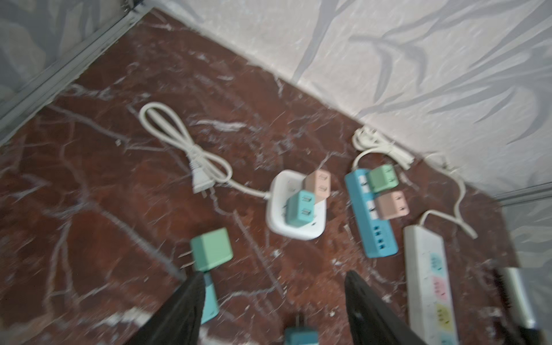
> Identify the direction, left or right, in which the white power strip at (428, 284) must move to be horizontally centred in the picture.
Left
> With fingers that open to 60 millimetres, is the teal plug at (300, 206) too wide for the gripper to close around it? Answer yes or no.
No
> If the robot picked up the white power strip, would it need to carry it left or right to reach the teal plug?
Left
> When the white power strip is moved to the teal plug, is the motion up or down in the image?
Up
